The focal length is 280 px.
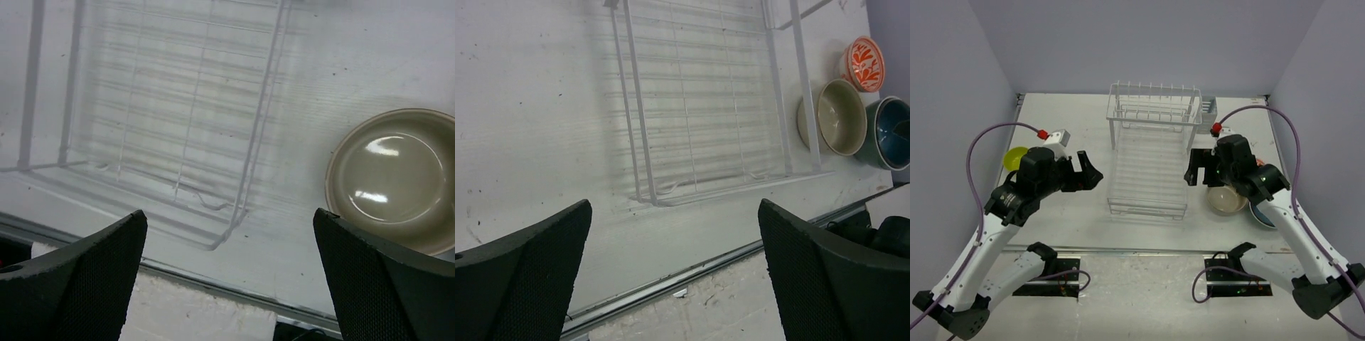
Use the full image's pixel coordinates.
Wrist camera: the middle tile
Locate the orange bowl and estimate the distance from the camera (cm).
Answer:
(864, 62), 58.9 cm

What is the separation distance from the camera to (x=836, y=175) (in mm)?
587

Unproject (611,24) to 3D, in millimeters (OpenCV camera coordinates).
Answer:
(-105, -205, 379)

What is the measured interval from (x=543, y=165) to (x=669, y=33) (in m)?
0.264

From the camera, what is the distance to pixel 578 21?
35.9 cm

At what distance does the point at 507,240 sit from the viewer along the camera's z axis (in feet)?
0.300

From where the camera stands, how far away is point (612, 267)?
36.8 centimetres

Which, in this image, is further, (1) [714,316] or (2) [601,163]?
(1) [714,316]

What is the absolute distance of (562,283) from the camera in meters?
0.116

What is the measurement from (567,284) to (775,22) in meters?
0.565

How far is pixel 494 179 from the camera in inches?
12.25

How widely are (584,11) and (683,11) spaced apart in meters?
0.152

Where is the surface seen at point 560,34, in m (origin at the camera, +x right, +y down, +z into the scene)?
(-0.162, -0.175, 0.348)

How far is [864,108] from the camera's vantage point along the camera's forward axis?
1.779 ft

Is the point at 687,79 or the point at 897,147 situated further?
the point at 897,147

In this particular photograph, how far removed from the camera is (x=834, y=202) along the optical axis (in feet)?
1.904

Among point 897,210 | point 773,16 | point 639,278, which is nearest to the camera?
point 639,278

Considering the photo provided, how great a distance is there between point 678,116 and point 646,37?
12.2 centimetres
